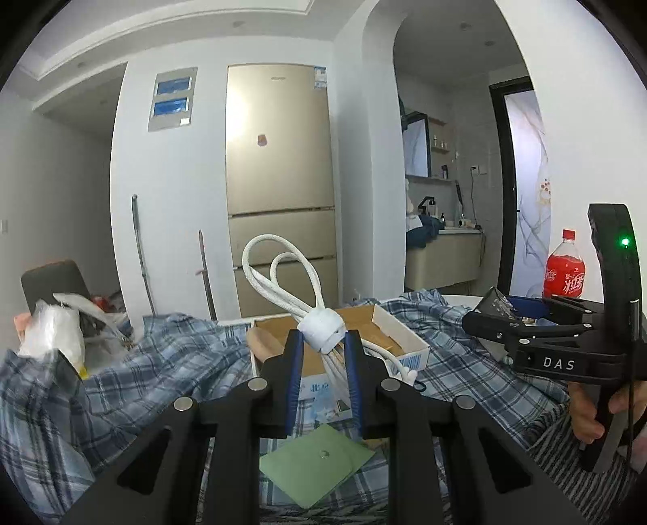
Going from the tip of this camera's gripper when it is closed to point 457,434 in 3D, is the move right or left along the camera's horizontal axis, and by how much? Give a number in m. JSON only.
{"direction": "right", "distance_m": 0.038}

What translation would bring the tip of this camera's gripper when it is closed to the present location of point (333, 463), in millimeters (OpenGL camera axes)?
(9, -144, -51)

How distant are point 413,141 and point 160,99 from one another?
6.872 feet

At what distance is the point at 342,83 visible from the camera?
1.421 metres

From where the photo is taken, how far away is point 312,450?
19.9 cm

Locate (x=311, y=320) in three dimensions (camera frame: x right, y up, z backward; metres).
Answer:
(-0.006, -0.025, -0.125)

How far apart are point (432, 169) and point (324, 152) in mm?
1272

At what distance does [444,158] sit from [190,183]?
210.8cm

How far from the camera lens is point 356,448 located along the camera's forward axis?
20.3 cm

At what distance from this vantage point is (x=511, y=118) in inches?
51.10

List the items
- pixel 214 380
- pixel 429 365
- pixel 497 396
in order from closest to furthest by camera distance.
1. pixel 497 396
2. pixel 214 380
3. pixel 429 365

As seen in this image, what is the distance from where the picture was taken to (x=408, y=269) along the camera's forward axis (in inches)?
63.95

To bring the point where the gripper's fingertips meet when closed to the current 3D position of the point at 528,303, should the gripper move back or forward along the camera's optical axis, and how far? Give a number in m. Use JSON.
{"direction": "forward", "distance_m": 0.045}

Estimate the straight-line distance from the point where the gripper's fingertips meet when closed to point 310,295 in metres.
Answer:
1.147

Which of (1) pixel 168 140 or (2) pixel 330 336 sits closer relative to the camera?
(2) pixel 330 336

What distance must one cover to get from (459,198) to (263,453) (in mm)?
2447

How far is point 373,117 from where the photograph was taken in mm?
1239

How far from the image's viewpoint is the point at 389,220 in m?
1.414

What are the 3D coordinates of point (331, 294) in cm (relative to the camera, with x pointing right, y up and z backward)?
(4.3, -11.5, -131.4)

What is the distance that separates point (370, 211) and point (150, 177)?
1469 mm

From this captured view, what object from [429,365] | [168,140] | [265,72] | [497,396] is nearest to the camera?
[497,396]

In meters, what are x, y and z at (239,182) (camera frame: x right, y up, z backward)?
(-0.388, 0.415, -1.045)

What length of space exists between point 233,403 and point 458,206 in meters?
2.359

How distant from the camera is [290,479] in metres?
0.160

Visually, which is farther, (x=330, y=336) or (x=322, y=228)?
(x=322, y=228)

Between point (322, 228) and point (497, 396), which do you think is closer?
point (497, 396)

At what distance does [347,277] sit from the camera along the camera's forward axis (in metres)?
1.810
